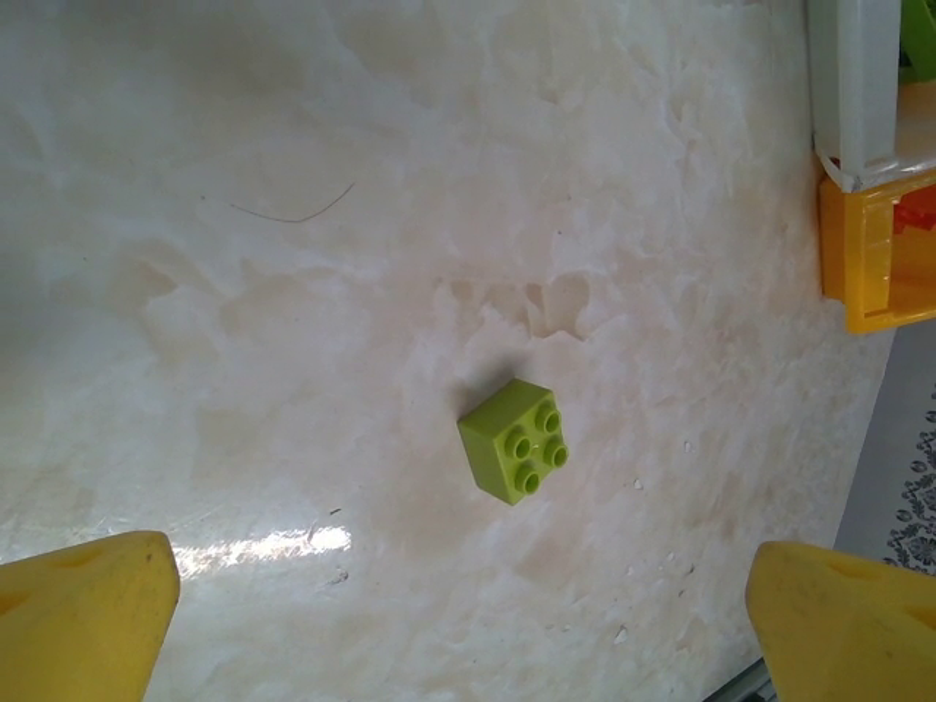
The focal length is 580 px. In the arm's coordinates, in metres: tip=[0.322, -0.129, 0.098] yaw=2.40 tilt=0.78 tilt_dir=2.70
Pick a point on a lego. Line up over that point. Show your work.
Lego: pixel (512, 438)
Where the gripper would land: (246, 426)
Error right in the image ≈ 0.081 m
Error up in the image ≈ -0.018 m
Image right, in the arm's axes = (cos(yaw), sin(yaw)) = (cos(2.40), sin(2.40)) = (-0.737, 0.675)
Image up, in the arm's axes = (-sin(yaw), cos(yaw)) = (-0.675, -0.737)
Move = error right × image right + error up × image up = 0.081 × (-0.737, 0.675) + (-0.018) × (-0.675, -0.737) = (-0.048, 0.068) m
Target = tip + move = (0.322, -0.129) + (-0.048, 0.068) = (0.274, -0.061) m
Distance to move = √((-0.048)² + 0.068²) = 0.083 m
Lined up to begin with (within 0.02 m)? 0.083 ≥ 0.02, so no
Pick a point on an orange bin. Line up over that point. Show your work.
Orange bin: pixel (879, 230)
Where the gripper would land: (246, 426)
Error right in the image ≈ 0.391 m
Error up in the image ≈ 0.046 m
Image right, in the arm's axes = (cos(yaw), sin(yaw)) = (cos(2.40), sin(2.40)) = (-0.737, 0.675)
Image up, in the arm's axes = (-sin(yaw), cos(yaw)) = (-0.675, -0.737)
Move = error right × image right + error up × image up = 0.391 × (-0.737, 0.675) + 0.046 × (-0.675, -0.737) = (-0.319, 0.230) m
Target = tip + move = (0.322, -0.129) + (-0.319, 0.230) = (0.003, 0.101) m
Distance to move = √((-0.319)² + 0.230²) = 0.393 m
Lined up to begin with (within 0.02 m)? 0.393 ≥ 0.02, so no
